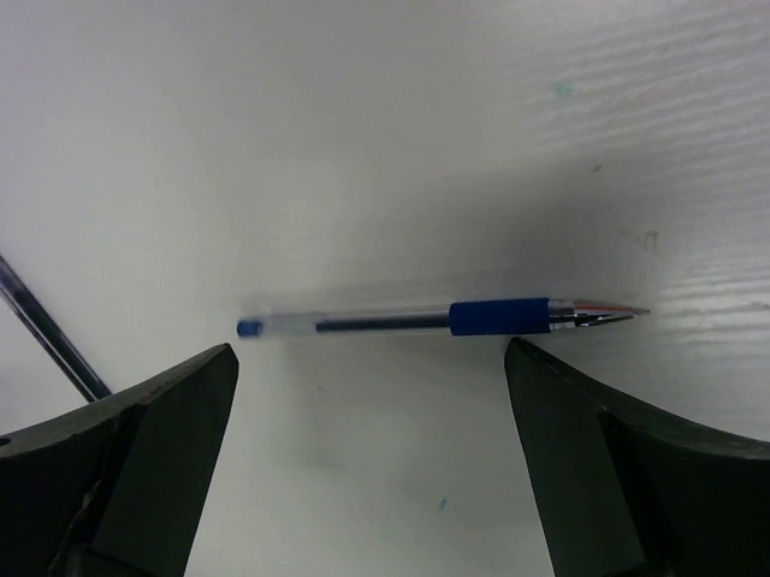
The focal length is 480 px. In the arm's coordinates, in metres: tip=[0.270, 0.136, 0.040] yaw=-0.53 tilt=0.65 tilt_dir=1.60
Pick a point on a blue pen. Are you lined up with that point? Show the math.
Blue pen: at (511, 315)
Spot straight below the gripper: (392, 330)
Offset right in the picture ~ 0.040 m
Offset up in the picture ~ 0.012 m
Picture right, in the arm's axes = (cos(yaw), sin(yaw)) = (cos(-0.53), sin(-0.53)) = (0.863, -0.506)
Picture up, in the arm's axes = (-sin(yaw), cos(yaw)) = (0.506, 0.863)
Move = offset right * picture right + offset up * picture up = 0.040 * (0.863, -0.506) + 0.012 * (0.506, 0.863) = (0.041, -0.010) m
Goal = tip + move = (0.270, 0.136) + (0.041, -0.010) = (0.311, 0.126) m
Distance to move = sqrt(0.041**2 + (-0.010)**2) = 0.042 m
Lined up (within 0.02 m)? 0.042 >= 0.02, so no
